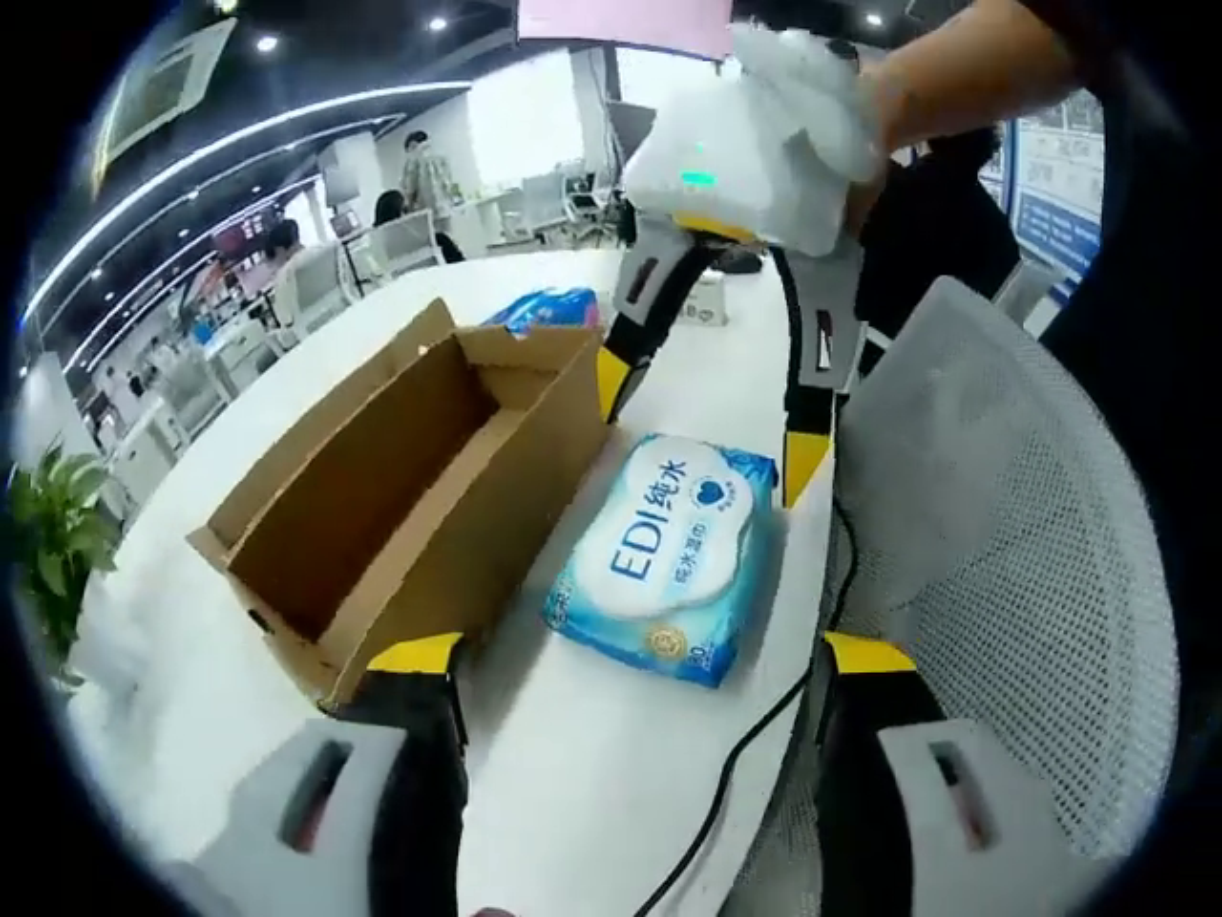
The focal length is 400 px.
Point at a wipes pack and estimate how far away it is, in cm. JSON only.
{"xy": [655, 587], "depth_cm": 17.6}
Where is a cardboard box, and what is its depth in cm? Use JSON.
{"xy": [392, 520], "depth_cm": 28.4}
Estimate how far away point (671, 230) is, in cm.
16.2
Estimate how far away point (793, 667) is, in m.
0.19
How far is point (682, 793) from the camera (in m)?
0.15
